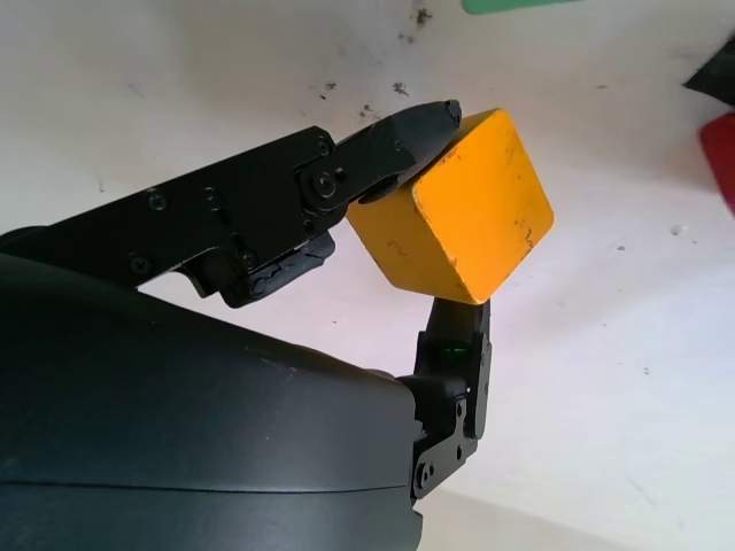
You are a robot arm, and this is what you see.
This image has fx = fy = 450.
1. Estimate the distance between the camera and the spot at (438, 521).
about 26.1 in
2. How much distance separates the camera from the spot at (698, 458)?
about 15.5 in
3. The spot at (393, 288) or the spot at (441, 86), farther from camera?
the spot at (393, 288)
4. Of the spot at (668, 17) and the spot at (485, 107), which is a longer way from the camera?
the spot at (485, 107)
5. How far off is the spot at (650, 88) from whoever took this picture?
about 6.9 in
